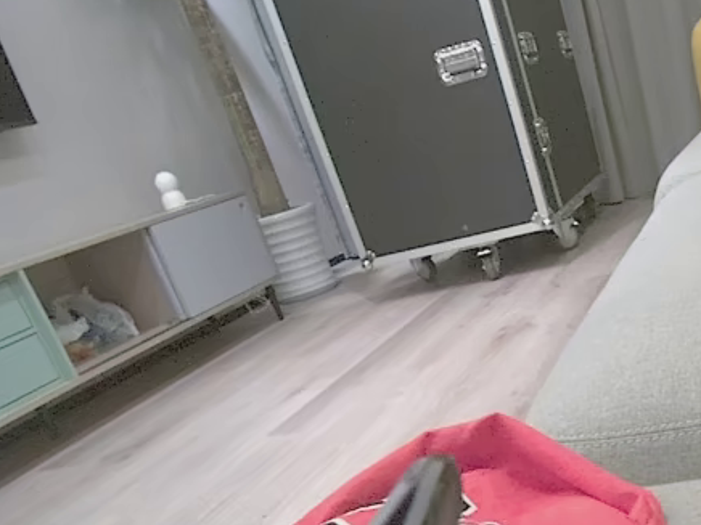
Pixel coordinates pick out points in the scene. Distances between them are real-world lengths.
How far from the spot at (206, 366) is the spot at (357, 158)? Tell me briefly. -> That's roughly 86 centimeters.
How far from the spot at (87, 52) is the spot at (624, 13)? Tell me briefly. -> That's roughly 203 centimeters.
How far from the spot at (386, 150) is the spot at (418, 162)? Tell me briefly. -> That's roughly 12 centimeters.
